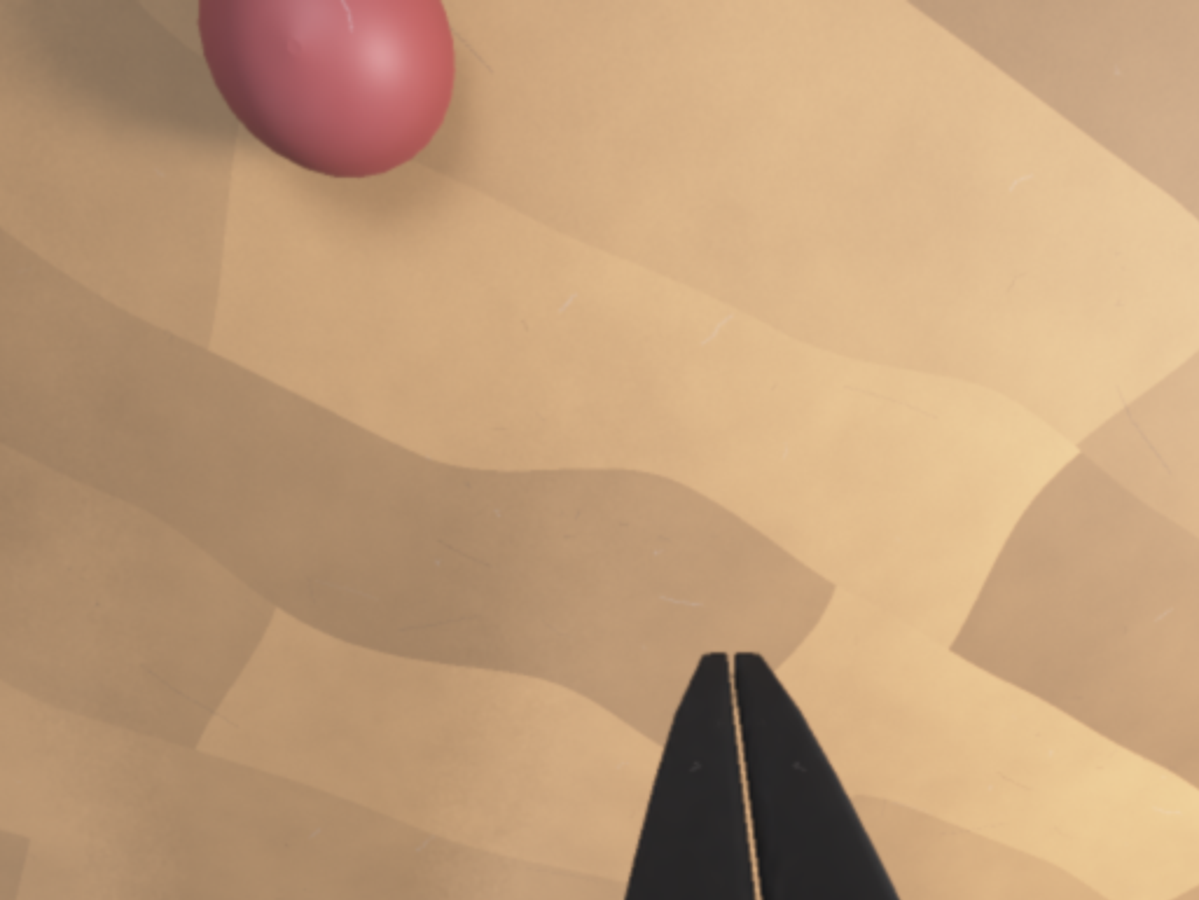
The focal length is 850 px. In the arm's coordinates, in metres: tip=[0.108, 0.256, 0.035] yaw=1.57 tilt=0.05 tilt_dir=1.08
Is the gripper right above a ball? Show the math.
Ball: pixel (333, 78)
Going straight down, the gripper lands at: (686, 424)
Error right in the picture ≈ -0.058 m
Error up in the picture ≈ 0.072 m
Picture right, in the arm's axes = (cos(yaw), sin(yaw)) = (cos(1.57), sin(1.57)) = (0.001, 1.000)
Picture up, in the arm's axes = (-sin(yaw), cos(yaw)) = (-1.000, 0.001)
Move = error right × picture right + error up × picture up = -0.058 × (0.001, 1.000) + 0.072 × (-1.000, 0.001) = (-0.072, -0.058) m
New position = tip + move = (0.108, 0.256) + (-0.072, -0.058) = (0.036, 0.198) m
Length of the move = √((-0.072)² + (-0.058)²) = 0.092 m
Lined up (within 0.02 m)? 0.092 ≥ 0.02, so no
